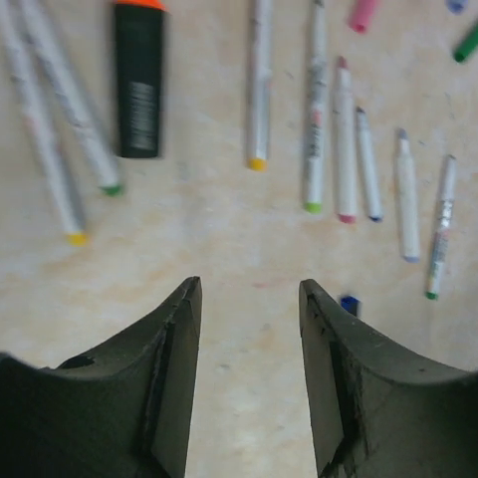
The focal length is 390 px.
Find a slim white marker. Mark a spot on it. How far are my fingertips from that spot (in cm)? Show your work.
Where the fingertips would meet: at (252, 289), depth ≈ 14.9 cm
Slim white marker: at (58, 69), depth ≈ 18.1 cm
Forward = object depth − fingertip depth = 18.1 − 14.9 = 3.2 cm
Right of the fingertips ≈ -9.1 cm
Down from the fingertips ≈ -9.9 cm
Distance = √(forward² + right² + down²) = √(3.2² + (-9.1)² + (-9.9)²) = 13.8 cm
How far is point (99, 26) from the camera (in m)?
0.19
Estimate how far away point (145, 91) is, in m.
0.20
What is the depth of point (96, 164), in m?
0.20
